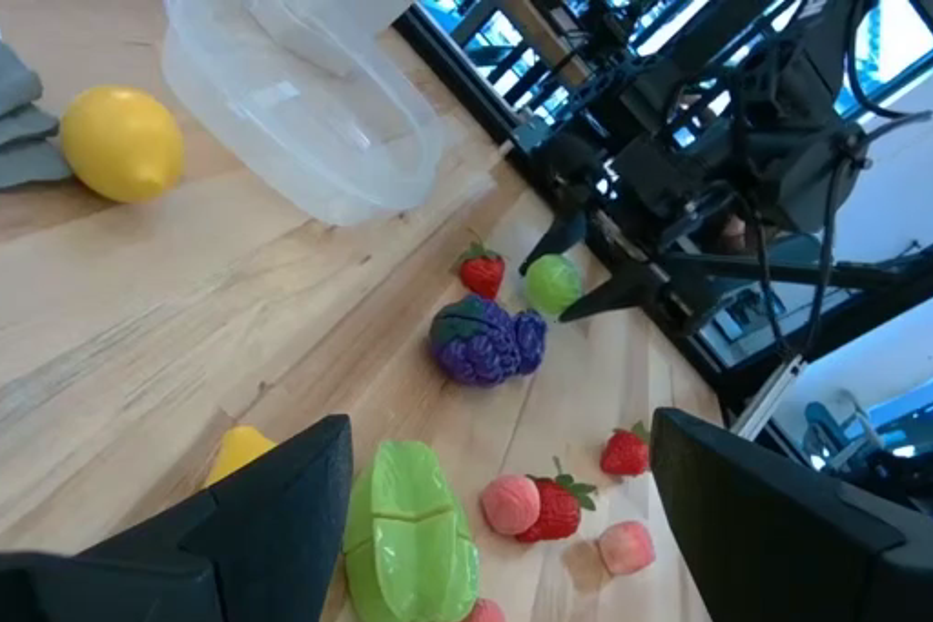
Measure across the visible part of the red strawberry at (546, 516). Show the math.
Actual span ≈ 4.0 cm
Edge pixels: (528, 541), (573, 481)
Span in the image = √((573 - 528)² + (541 - 481)²) = 75 px
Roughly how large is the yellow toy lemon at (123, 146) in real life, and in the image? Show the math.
Actual span ≈ 4.4 cm
Edge pixels: (123, 86), (123, 201)
Span in the image = 201 - 86 = 115 px
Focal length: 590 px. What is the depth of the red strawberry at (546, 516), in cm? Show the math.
Depth = focal length × actual span / span in the image = 590 × 4.0 / 75 = 31.5 cm
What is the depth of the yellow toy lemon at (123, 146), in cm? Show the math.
Depth = focal length × actual span / span in the image = 590 × 4.4 / 115 = 22.6 cm
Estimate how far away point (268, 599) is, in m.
0.070
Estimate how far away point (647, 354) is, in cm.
67.8
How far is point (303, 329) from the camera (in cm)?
28.4
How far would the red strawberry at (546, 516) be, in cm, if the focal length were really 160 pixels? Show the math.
Depth = focal length × actual span / span in the image = 160 × 4.0 / 75 = 8.5 cm
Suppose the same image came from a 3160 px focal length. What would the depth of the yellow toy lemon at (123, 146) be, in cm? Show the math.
Depth = focal length × actual span / span in the image = 3160 × 4.4 / 115 = 120.9 cm
